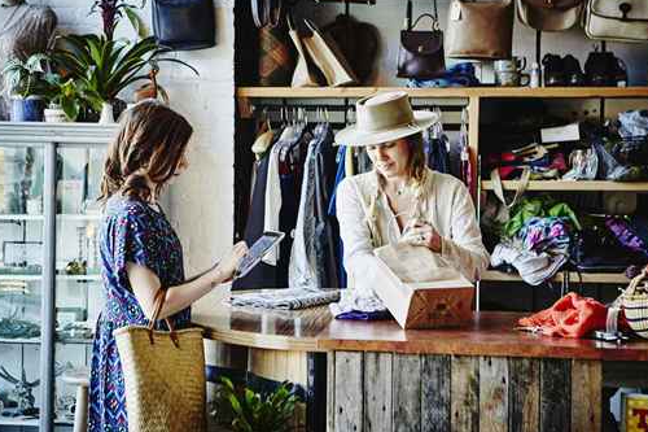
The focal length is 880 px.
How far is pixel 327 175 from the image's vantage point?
501cm

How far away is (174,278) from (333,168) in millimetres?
2413

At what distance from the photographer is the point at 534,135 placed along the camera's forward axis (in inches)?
205

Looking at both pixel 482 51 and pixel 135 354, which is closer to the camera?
pixel 135 354

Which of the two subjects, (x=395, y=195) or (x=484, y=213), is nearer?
(x=395, y=195)

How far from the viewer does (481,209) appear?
16.9 ft

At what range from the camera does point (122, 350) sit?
2.54m

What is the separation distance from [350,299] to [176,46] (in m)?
2.49

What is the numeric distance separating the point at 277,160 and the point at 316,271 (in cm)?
68

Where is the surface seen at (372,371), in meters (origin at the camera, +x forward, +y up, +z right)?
(2.66, -0.47, 0.15)

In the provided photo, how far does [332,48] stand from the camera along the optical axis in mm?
5103

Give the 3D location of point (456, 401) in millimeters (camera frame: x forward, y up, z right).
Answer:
(2633, -553, 396)

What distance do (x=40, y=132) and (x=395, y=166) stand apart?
2075mm

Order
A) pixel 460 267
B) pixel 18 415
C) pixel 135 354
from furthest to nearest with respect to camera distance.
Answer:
1. pixel 18 415
2. pixel 460 267
3. pixel 135 354

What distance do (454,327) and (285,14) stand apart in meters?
2.93

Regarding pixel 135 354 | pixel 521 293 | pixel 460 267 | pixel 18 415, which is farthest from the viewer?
pixel 521 293

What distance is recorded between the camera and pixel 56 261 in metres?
4.63

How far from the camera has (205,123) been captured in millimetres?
5124

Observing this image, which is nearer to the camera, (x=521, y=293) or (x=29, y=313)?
(x=29, y=313)

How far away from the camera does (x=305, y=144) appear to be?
510 centimetres

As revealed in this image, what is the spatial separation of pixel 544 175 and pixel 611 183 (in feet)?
1.19

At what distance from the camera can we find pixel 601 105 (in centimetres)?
544

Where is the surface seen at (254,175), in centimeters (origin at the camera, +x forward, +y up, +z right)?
(514, 24, -41)
